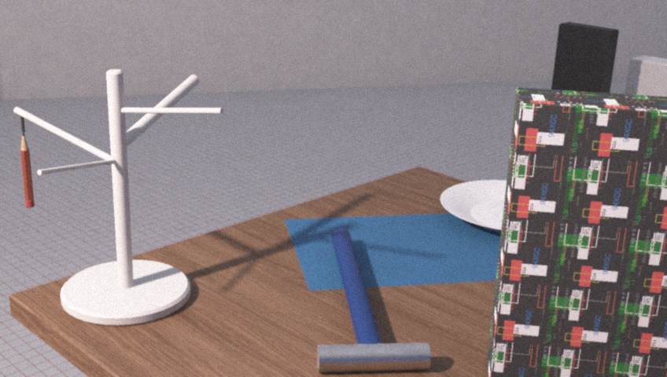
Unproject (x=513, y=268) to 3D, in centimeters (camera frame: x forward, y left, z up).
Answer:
(76.7, -16.0, -7.1)

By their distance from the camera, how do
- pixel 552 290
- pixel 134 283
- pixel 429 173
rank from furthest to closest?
pixel 429 173 > pixel 134 283 > pixel 552 290

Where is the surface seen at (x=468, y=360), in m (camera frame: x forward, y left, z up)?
(0.880, -0.138, -0.176)

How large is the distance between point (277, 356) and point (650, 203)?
1.281ft

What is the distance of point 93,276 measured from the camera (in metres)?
1.002

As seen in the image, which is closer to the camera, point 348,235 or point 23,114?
point 23,114

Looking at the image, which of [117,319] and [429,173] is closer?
[117,319]

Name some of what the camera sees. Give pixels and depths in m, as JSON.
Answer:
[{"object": "hammer", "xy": [365, 327], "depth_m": 0.887}, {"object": "pencil", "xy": [27, 173], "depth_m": 0.991}]

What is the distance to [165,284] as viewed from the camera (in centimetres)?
98.7

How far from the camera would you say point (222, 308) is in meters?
0.968

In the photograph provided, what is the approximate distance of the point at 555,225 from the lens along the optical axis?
748mm

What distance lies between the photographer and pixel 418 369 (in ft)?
2.797

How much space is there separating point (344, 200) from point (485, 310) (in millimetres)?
374

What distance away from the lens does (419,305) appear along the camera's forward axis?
38.94 inches

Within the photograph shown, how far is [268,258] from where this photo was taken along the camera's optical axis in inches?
43.23

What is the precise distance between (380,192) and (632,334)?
0.611m

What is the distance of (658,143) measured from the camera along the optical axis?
2.338 feet

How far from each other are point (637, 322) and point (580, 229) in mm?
104
